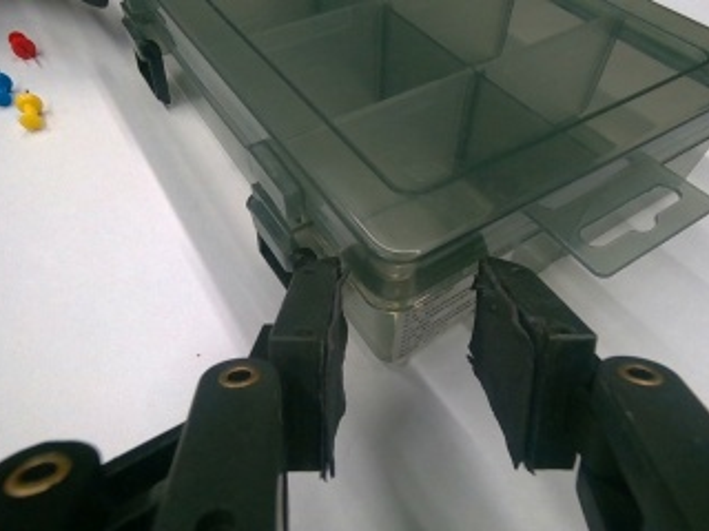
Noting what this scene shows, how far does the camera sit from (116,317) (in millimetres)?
140

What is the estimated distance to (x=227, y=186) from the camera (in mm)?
171

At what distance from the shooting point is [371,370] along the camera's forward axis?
0.427ft

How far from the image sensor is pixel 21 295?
14.5 cm

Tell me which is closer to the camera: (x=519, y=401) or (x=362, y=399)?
(x=519, y=401)

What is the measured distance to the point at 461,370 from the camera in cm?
13.0

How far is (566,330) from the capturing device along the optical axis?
0.07m

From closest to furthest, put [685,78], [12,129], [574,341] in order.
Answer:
[574,341], [685,78], [12,129]

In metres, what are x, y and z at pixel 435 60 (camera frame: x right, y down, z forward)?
(0.026, -0.066, 0.154)

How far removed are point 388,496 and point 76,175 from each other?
15.2 cm

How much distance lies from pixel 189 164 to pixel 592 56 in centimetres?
14.1

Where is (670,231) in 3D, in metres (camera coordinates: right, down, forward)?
(0.064, -0.007, 0.095)

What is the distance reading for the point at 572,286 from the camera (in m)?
0.15

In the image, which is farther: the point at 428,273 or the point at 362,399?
the point at 362,399

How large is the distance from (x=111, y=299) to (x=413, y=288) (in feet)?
0.33

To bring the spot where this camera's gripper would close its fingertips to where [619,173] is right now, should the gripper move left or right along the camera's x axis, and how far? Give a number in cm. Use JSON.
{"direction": "right", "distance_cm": 4.3}

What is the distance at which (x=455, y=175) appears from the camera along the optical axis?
0.09m

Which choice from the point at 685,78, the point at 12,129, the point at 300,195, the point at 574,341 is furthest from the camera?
the point at 12,129

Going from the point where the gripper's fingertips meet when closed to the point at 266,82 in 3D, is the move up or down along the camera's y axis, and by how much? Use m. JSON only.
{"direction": "up", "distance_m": 0.048}

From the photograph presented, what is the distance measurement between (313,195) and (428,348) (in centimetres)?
6.4

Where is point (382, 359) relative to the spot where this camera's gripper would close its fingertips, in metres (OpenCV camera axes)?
(-0.004, 0.018, 0.016)

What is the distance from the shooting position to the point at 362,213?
84 mm

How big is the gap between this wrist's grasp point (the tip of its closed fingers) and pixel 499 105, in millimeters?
54

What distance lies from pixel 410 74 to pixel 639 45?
0.07 m

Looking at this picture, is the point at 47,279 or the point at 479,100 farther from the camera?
the point at 47,279

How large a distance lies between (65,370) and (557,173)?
0.13 m

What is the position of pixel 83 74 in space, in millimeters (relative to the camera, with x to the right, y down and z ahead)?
(-119, -85, 214)
